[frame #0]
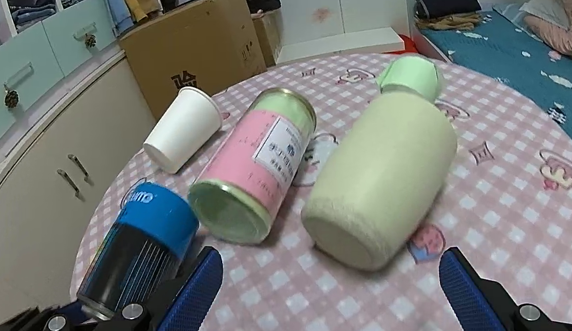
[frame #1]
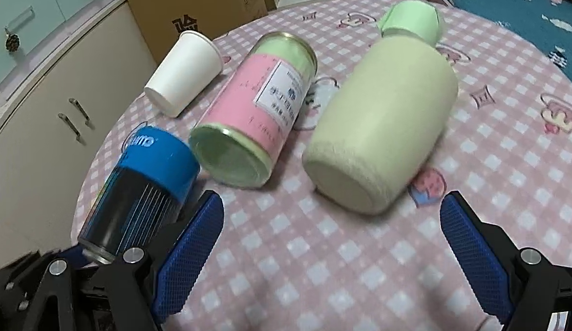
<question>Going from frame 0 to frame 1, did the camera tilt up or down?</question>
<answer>down</answer>
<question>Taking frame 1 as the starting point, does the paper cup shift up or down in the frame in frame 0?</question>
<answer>down</answer>
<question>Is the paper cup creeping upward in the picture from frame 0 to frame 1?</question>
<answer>yes</answer>
